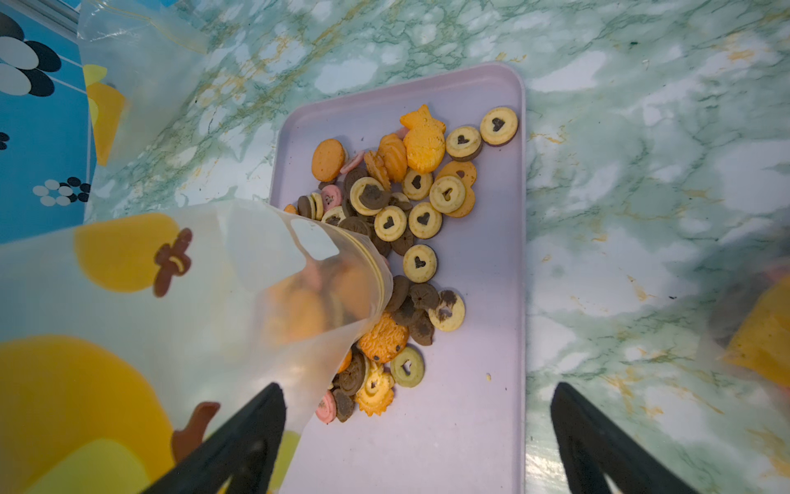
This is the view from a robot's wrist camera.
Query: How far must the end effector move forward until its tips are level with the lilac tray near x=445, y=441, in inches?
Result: 2.5
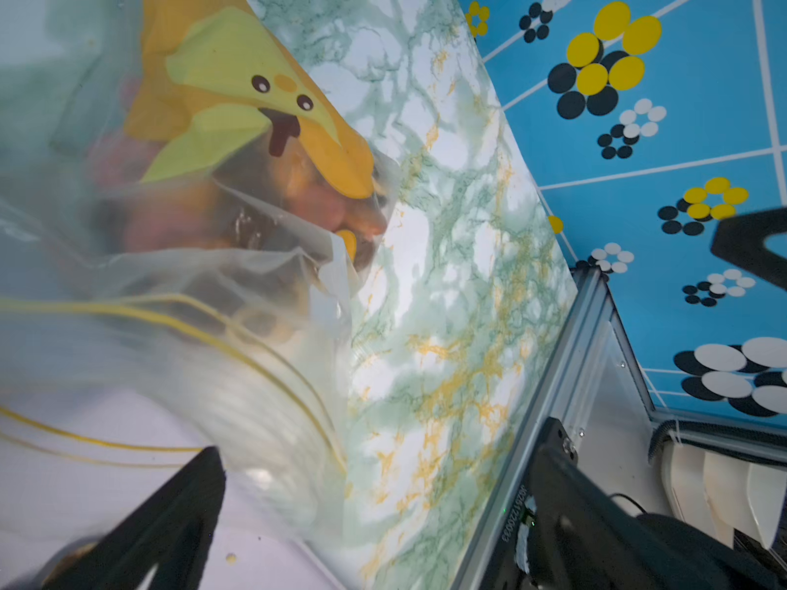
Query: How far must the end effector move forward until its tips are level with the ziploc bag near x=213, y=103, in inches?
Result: 5.1
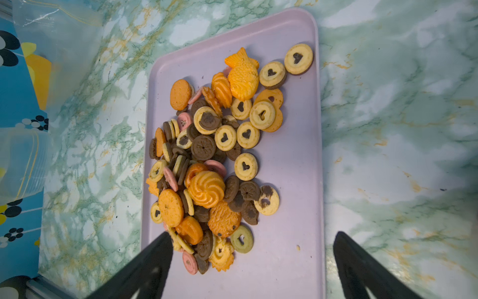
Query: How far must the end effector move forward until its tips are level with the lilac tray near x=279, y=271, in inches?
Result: 1.7
